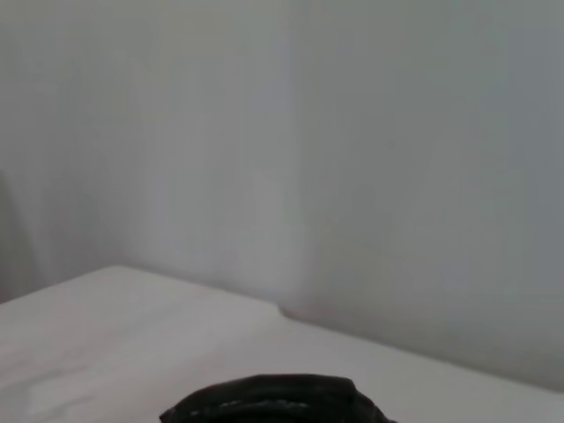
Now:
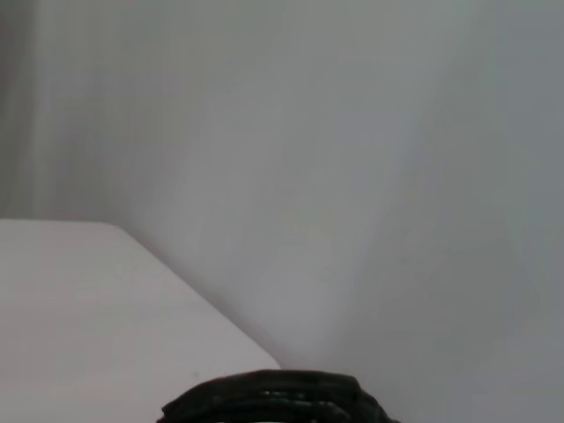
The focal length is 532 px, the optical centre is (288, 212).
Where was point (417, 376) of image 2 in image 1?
[364, 256]
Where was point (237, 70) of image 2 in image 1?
[150, 97]
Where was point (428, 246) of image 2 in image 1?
[330, 159]
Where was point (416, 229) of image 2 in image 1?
[318, 152]
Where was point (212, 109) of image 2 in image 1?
[146, 136]
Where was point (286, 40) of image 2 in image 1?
[173, 58]
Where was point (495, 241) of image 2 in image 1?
[367, 133]
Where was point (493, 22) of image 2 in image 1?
out of view
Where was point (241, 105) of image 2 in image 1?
[165, 122]
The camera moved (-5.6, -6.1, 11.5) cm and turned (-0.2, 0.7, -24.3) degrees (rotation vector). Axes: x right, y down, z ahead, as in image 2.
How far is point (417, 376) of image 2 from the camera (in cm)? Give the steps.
Same point in image 1: (364, 256)
Lens distortion: small
With the camera's turn undone = (364, 256) rotated by (0.2, -0.7, 24.3) degrees = (333, 280)
Parallax in y = 280 - 376 = -96 px
Pixels from centre = 280 - 212 = 68 px
Depth = (focal length · move down - pixels from centre · move ahead) / parallax = (532 · (-6.1) - 68 · 11.5) / (-96) = (-3245.2 - 782) / (-96) = -4027.2 / (-96) = 41.9 cm
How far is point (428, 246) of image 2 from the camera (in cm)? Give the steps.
Same point in image 1: (330, 159)
Lens distortion: small
With the camera's turn undone = (330, 159) rotated by (0.2, -0.7, 24.3) degrees = (342, 178)
Parallax in x = 342 - 428 = -86 px
Pixels from centre = 342 - 288 = 54 px
Depth = (focal length · move right - pixels from centre · move ahead) / parallax = (532 · (-5.6) - 54 · 11.5) / (-86) = (-2979.2 - 621) / (-86) = -3600.2 / (-86) = 41.9 cm
